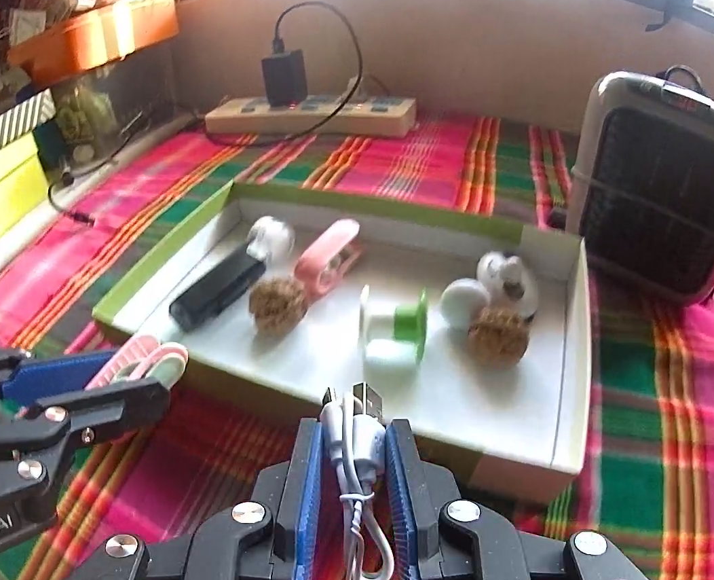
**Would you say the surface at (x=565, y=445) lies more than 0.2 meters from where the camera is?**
No

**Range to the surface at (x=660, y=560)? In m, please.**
0.113 meters

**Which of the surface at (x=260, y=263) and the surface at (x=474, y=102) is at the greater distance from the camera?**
The surface at (x=474, y=102)

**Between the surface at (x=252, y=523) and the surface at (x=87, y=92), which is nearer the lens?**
The surface at (x=252, y=523)

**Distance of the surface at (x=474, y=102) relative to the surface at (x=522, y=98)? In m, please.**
0.062 meters

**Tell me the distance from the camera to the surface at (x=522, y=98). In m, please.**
0.452 meters

